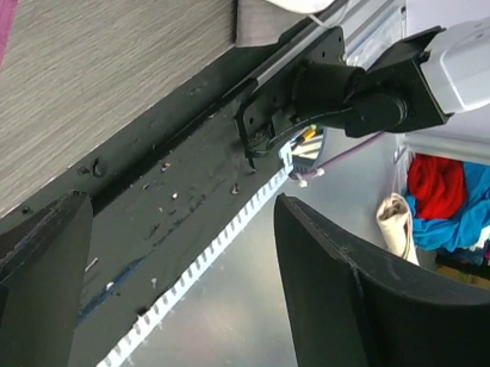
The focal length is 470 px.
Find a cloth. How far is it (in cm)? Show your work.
Location: (435, 178)
Edges: (409, 186), (465, 186)
Size in pixels = 465 - 409 = 56 px
Real size ~ 10.6 cm
Depth = focal length * real size / size in pixels = 470 * 10.6 / 56 = 89.0 cm
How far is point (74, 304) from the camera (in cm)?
13.1
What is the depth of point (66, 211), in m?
0.128
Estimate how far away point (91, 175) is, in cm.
33.5
